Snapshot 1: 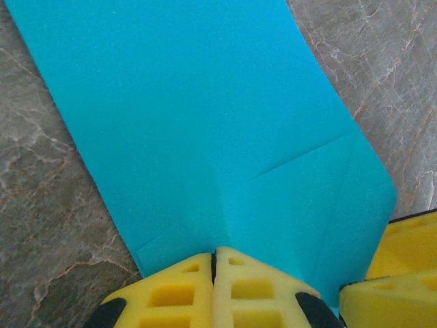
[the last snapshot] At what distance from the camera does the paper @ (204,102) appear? 9.6 centimetres
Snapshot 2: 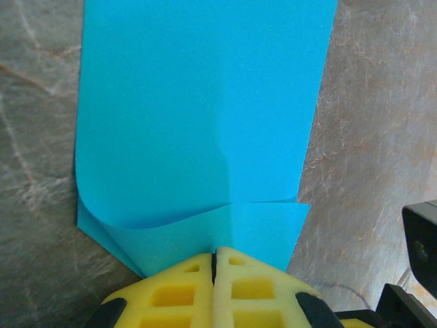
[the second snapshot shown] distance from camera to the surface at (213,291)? 6.4 centimetres
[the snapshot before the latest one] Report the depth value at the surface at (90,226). 7.6 centimetres
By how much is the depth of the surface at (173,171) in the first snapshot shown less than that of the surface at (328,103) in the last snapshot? 4.9 centimetres
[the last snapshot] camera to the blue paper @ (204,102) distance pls 8.3 centimetres
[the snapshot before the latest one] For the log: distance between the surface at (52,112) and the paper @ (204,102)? 4.8 centimetres
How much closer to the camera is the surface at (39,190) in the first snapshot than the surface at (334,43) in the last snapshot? 6.2 centimetres
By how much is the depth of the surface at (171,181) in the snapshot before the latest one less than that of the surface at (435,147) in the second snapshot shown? 40.3 centimetres
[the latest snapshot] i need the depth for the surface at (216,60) 8.3 centimetres
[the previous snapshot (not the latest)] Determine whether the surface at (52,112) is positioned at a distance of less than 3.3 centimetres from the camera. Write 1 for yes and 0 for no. 0
